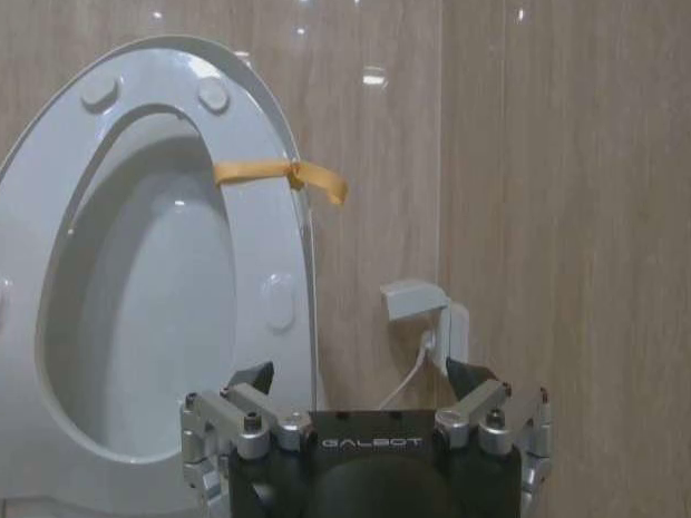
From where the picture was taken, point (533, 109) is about 502 millimetres away.
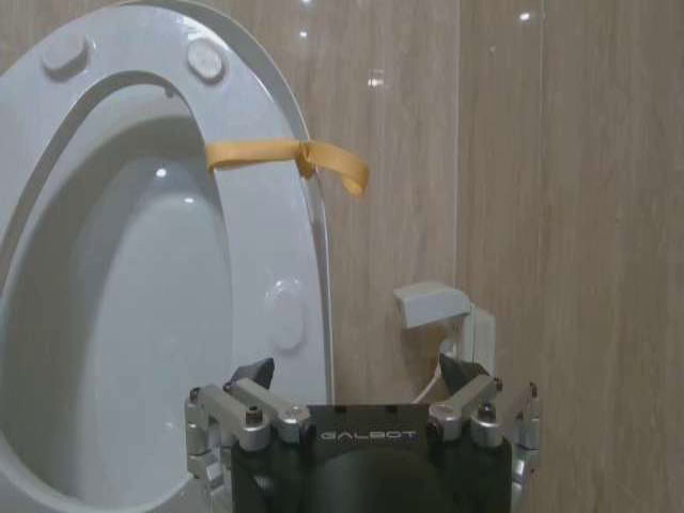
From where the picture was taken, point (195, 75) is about 349 millimetres away.
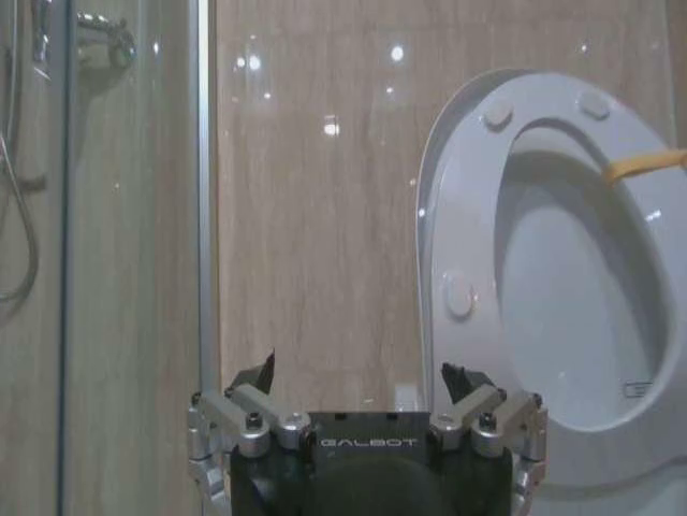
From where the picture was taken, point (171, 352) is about 679 millimetres away.
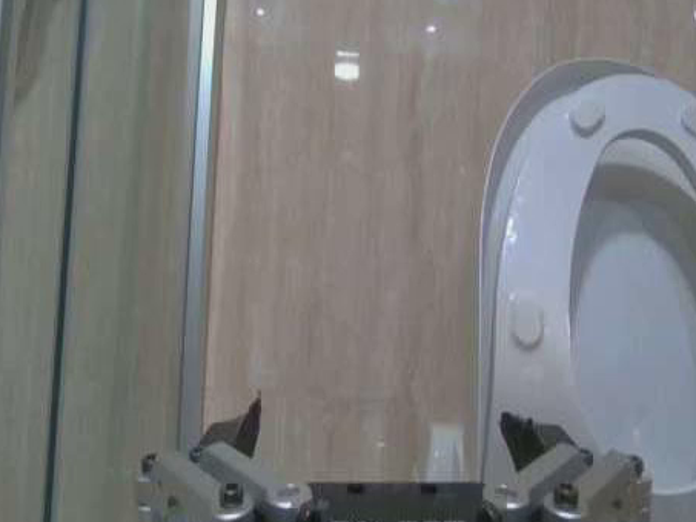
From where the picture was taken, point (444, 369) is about 846 millimetres away.
